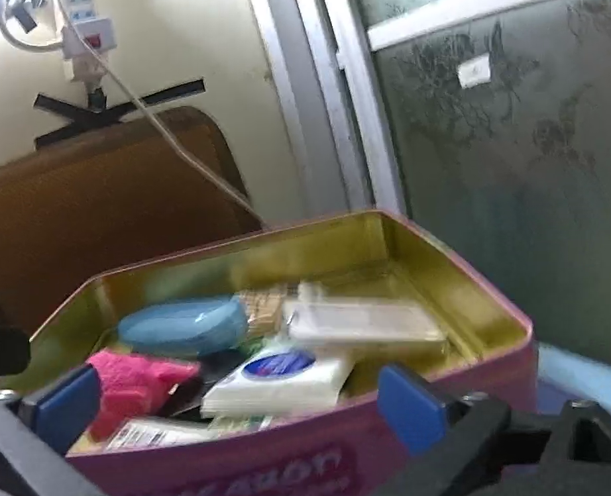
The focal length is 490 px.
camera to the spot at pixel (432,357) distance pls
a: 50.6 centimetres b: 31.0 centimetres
b
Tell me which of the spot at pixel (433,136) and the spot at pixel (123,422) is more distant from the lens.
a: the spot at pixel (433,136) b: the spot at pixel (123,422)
a
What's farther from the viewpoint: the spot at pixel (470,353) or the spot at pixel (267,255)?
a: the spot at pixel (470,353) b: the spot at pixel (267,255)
b
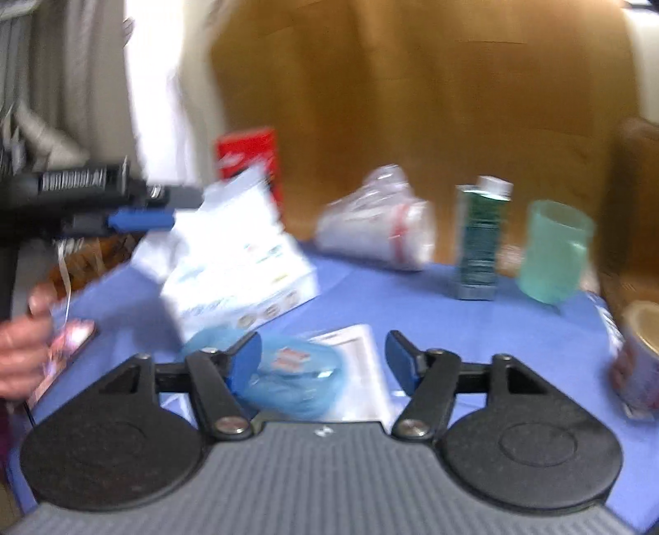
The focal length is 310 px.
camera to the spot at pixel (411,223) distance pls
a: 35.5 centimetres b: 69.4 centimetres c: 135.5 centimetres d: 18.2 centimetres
a
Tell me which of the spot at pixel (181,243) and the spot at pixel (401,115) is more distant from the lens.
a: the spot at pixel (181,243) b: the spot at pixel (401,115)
b
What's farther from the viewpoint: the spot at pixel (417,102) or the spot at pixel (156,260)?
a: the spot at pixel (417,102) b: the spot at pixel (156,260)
a
